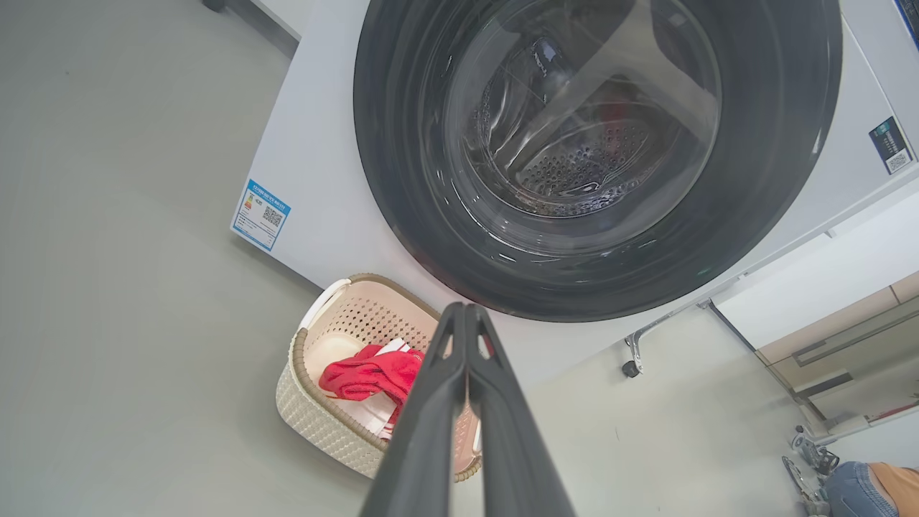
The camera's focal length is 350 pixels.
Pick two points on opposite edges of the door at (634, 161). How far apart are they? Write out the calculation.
Physical size ≈ 44.4 cm
Edge pixels: (362, 161), (816, 161)
Size in pixels = 816 − 362 = 454 px
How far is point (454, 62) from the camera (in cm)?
36.3
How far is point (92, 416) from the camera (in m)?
0.330
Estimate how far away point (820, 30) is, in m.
0.260
